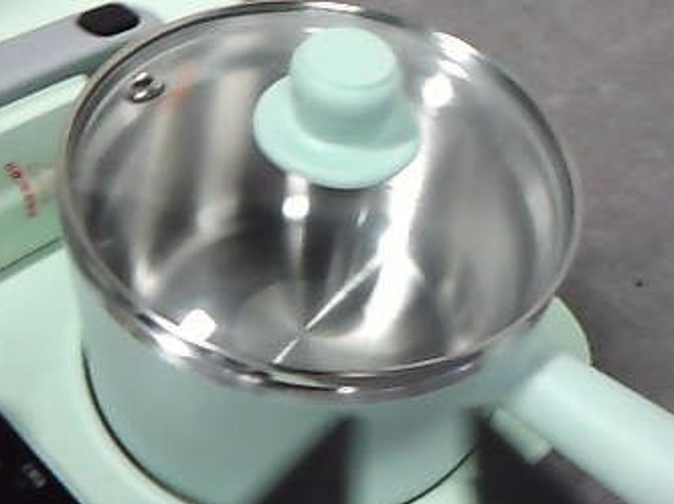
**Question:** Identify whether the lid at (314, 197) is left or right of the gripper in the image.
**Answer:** left

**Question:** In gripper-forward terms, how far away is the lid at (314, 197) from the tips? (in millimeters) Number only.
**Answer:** 140

